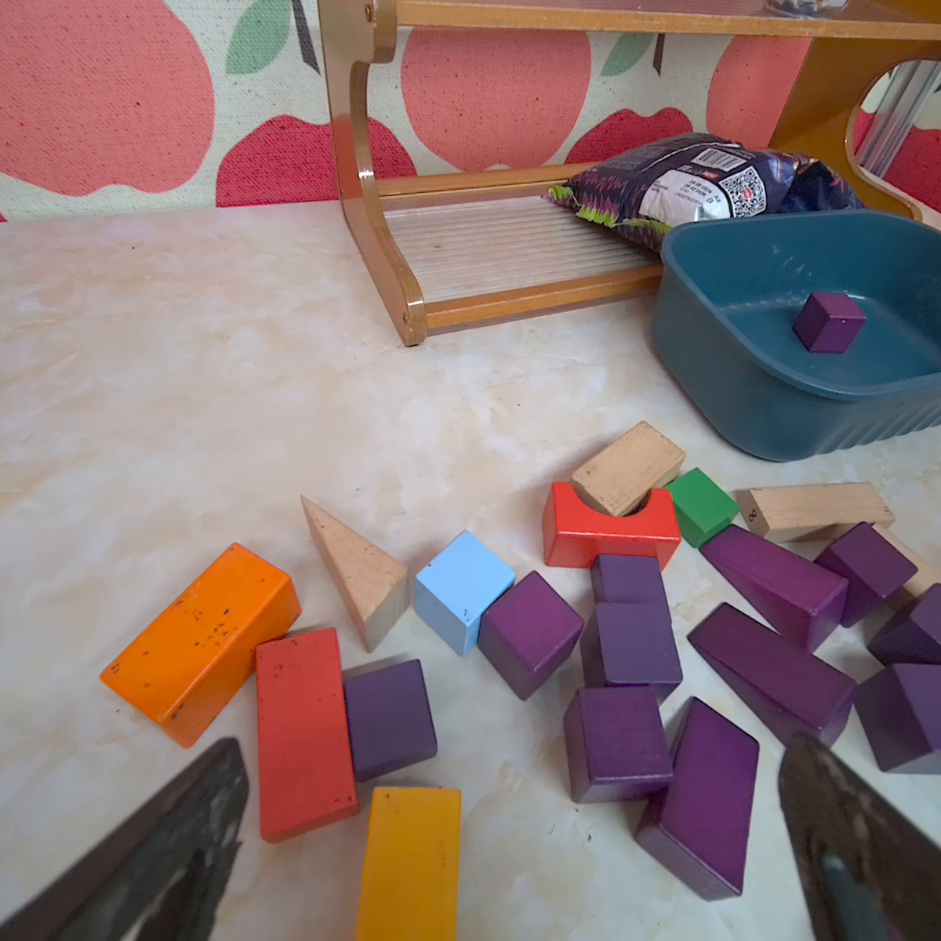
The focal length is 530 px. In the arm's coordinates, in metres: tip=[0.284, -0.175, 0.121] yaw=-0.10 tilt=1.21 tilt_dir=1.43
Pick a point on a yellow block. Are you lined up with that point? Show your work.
Yellow block: at (408, 890)
Where the gripper would land if lowered vertically: (470, 859)
Gap right in the image ≈ -0.018 m
Gap up in the image ≈ -0.009 m
Image right, in the arm's axes = (cos(yaw), sin(yaw)) = (cos(-0.10), sin(-0.10)) = (0.995, -0.100)
Image up, in the arm's axes = (-sin(yaw), cos(yaw)) = (0.100, 0.995)
Move = gap right × image right + gap up × image up = -0.018 × (0.995, -0.100) + (-0.009) × (0.100, 0.995) = (-0.019, -0.007) m
Target = tip + move = (0.284, -0.175) + (-0.019, -0.007) = (0.265, -0.182) m
Distance to move = √((-0.019)² + (-0.007)²) = 0.02025 m
Lined up (within 0.02 m)? 0.02025 ≥ 0.02, so no
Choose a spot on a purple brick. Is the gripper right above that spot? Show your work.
Purple brick: at (795, 593)
Where the gripper would land if lowered vertically: (470, 859)
Gap right in the image ≈ 0.140 m
Gap up in the image ≈ 0.090 m
Image right, in the arm's axes = (cos(yaw), sin(yaw)) = (cos(-0.10), sin(-0.10)) = (0.995, -0.100)
Image up, in the arm's axes = (-sin(yaw), cos(yaw)) = (0.100, 0.995)
Move = gap right × image right + gap up × image up = 0.140 × (0.995, -0.100) + 0.090 × (0.100, 0.995) = (0.148, 0.076) m
Target = tip + move = (0.284, -0.175) + (0.148, 0.076) = (0.432, -0.099) m
Distance to move = √(0.148² + 0.076²) = 0.166 m
Lined up (within 0.02 m)? 0.166 ≥ 0.02, so no
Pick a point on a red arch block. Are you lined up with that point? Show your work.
Red arch block: at (581, 534)
Where the gripper would land if lowered vertically: (470, 859)
Gap right in the image ≈ 0.042 m
Gap up in the image ≈ 0.109 m
Image right, in the arm's axes = (cos(yaw), sin(yaw)) = (cos(-0.10), sin(-0.10)) = (0.995, -0.100)
Image up, in the arm's axes = (-sin(yaw), cos(yaw)) = (0.100, 0.995)
Move = gap right × image right + gap up × image up = 0.042 × (0.995, -0.100) + 0.109 × (0.100, 0.995) = (0.053, 0.104) m
Target = tip + move = (0.284, -0.175) + (0.053, 0.104) = (0.337, -0.071) m
Distance to move = √(0.053² + 0.104²) = 0.117 m
Lined up (within 0.02 m)? 0.117 ≥ 0.02, so no
